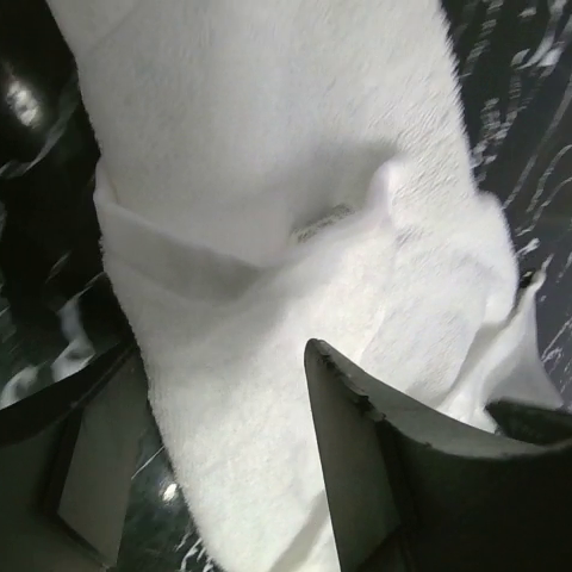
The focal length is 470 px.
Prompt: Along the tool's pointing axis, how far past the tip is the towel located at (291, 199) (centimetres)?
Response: 4.0 centimetres

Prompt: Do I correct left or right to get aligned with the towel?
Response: right

